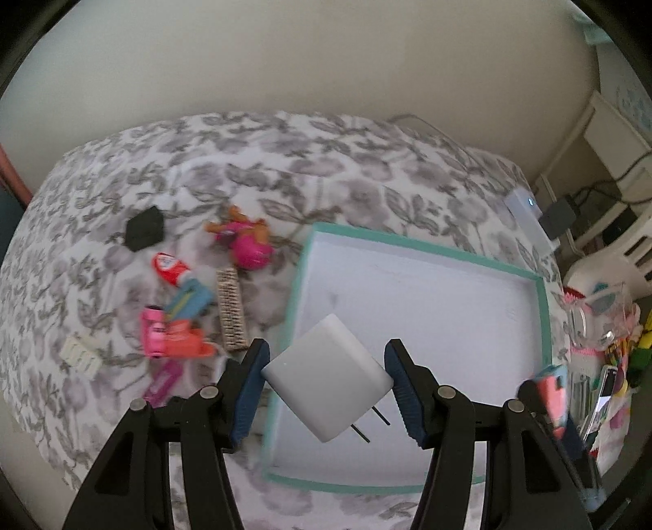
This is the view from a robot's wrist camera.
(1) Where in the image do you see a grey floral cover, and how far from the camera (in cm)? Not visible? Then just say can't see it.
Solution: x=285, y=163, 31.1cm
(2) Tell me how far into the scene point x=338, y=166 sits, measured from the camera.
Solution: 31.3cm
